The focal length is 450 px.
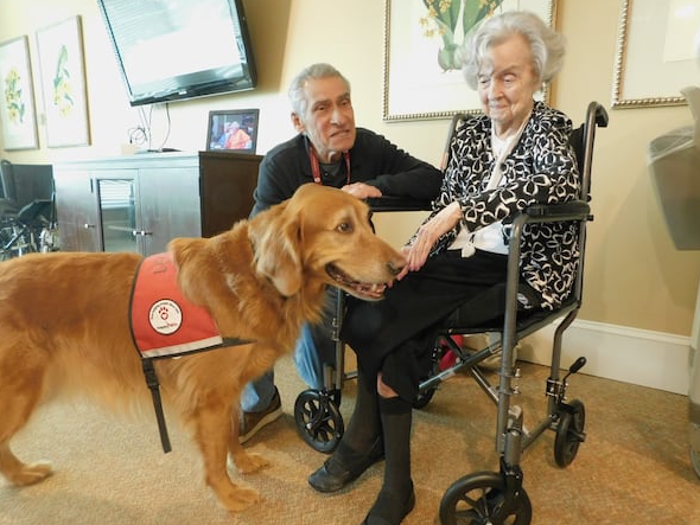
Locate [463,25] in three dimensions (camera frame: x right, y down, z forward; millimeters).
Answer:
(541, -1133, 2161)

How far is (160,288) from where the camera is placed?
115 cm

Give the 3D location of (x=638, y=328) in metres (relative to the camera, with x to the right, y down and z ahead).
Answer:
(1.25, 0.29, 1.96)

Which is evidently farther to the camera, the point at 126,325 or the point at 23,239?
the point at 23,239

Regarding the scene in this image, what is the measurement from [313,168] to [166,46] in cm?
233

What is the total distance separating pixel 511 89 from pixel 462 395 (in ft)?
4.07

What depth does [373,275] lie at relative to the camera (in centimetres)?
110

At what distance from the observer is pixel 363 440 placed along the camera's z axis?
52.2 inches

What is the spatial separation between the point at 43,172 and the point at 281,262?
4.55 m

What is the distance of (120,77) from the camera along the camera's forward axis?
3874 millimetres

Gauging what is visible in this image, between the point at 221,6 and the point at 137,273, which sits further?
the point at 221,6

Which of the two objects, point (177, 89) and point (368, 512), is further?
point (177, 89)

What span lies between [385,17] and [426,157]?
2.51 feet

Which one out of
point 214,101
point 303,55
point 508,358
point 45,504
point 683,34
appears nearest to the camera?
point 508,358

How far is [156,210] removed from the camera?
2.56 m

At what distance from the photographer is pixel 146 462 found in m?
1.49

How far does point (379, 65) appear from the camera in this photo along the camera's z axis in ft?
8.05

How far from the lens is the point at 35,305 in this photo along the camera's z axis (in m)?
1.12

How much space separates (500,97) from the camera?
1314 mm

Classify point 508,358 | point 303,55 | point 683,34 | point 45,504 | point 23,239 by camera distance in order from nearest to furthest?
1. point 508,358
2. point 45,504
3. point 683,34
4. point 303,55
5. point 23,239

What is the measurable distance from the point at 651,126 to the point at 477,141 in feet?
2.92

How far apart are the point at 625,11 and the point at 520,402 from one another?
63.6 inches

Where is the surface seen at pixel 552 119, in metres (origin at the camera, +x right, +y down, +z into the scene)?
(0.58, -0.41, 1.29)
